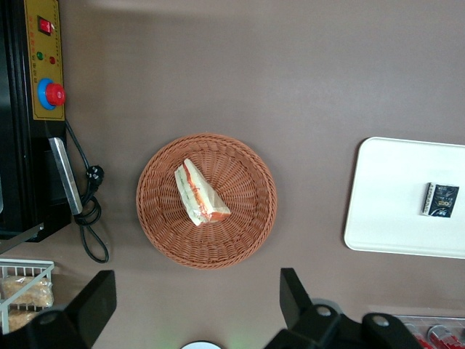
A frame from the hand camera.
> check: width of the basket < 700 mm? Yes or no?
yes
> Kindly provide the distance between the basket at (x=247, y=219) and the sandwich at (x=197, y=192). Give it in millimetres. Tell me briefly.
Estimated: 155 mm.
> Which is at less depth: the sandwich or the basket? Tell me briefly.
The sandwich, I think.
